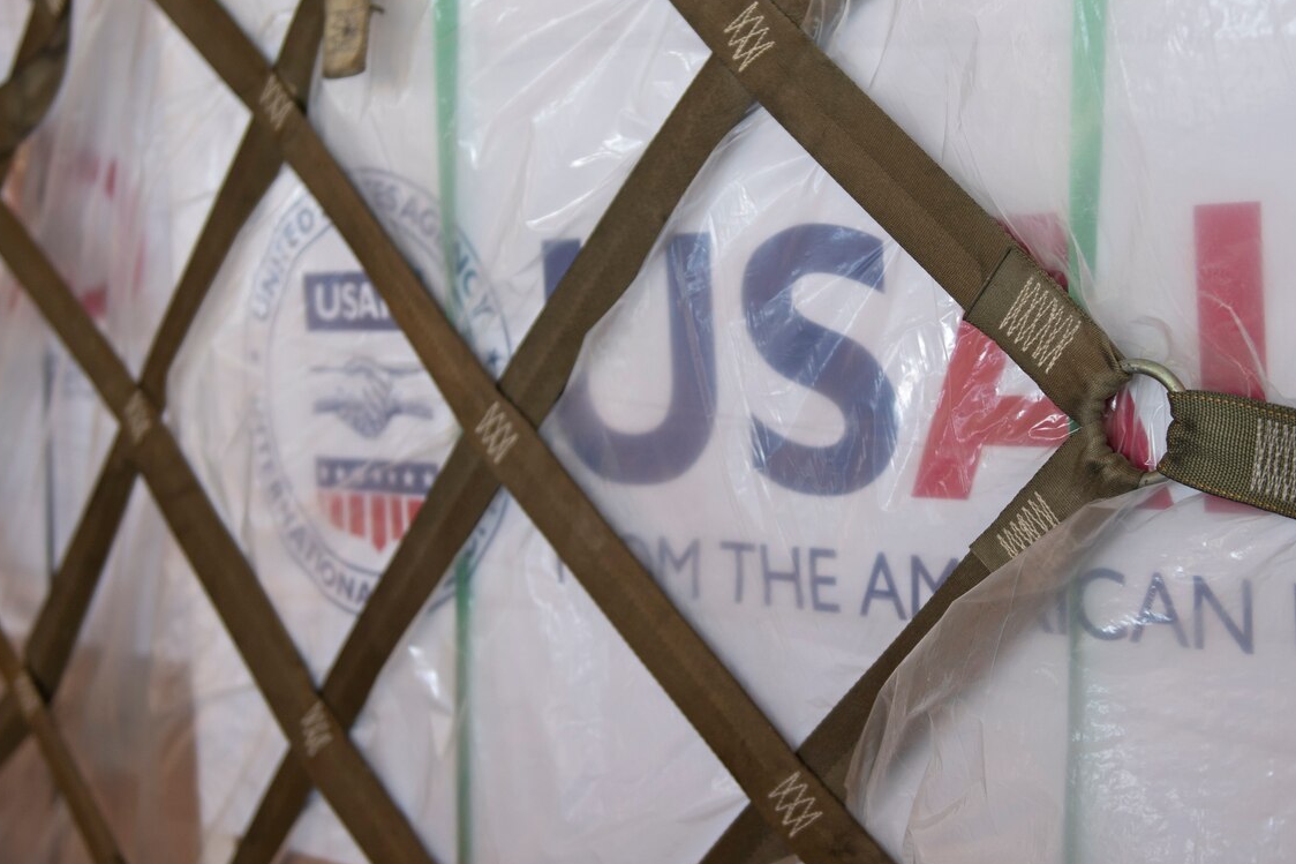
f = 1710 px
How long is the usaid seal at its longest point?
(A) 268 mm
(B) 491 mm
(A) 268 mm
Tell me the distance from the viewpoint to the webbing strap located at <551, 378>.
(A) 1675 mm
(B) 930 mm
(B) 930 mm
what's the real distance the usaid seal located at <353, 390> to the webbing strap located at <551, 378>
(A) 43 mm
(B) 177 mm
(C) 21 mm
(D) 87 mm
(B) 177 mm
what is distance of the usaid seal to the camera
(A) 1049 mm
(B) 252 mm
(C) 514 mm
(A) 1049 mm
